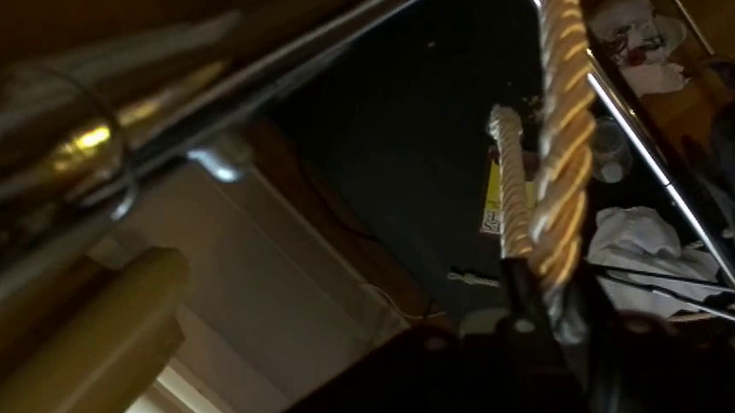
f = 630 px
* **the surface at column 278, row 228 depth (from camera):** 67.3 in
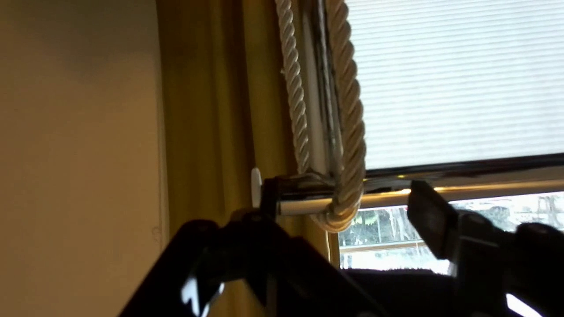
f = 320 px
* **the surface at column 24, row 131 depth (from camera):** 45.3 in
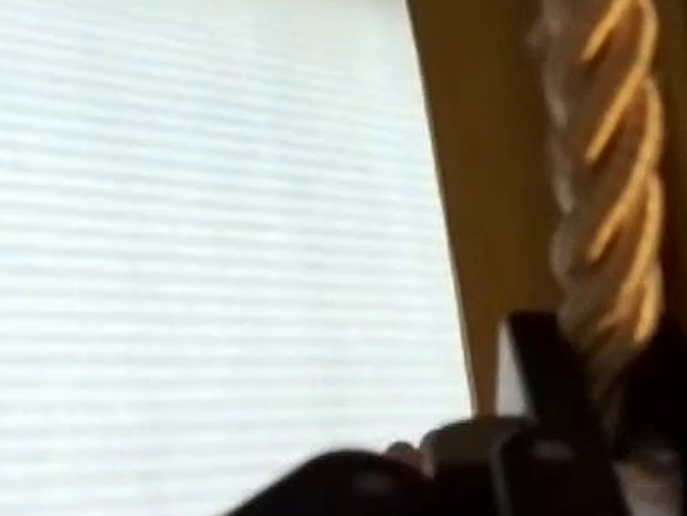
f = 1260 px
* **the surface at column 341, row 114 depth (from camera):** 61.9 in
